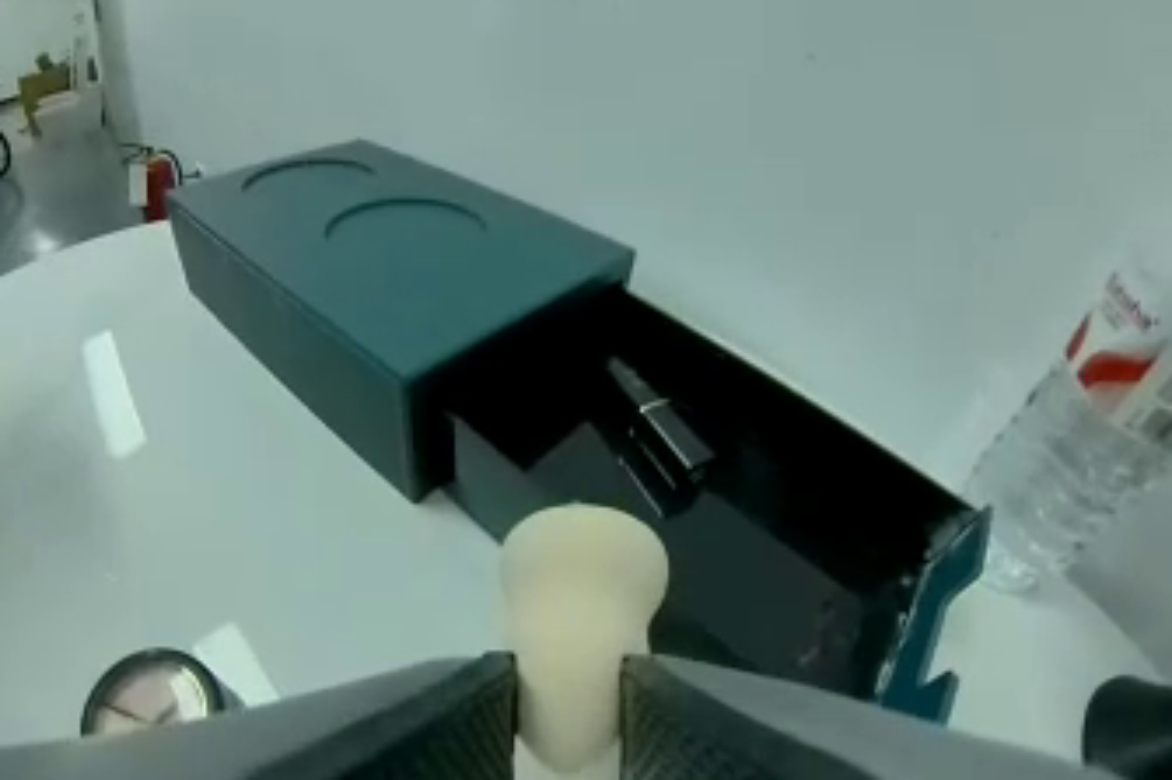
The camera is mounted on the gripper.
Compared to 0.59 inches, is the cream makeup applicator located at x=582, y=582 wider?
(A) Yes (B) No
(A) Yes
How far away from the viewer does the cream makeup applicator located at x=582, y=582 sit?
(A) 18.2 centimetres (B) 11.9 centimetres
(B) 11.9 centimetres
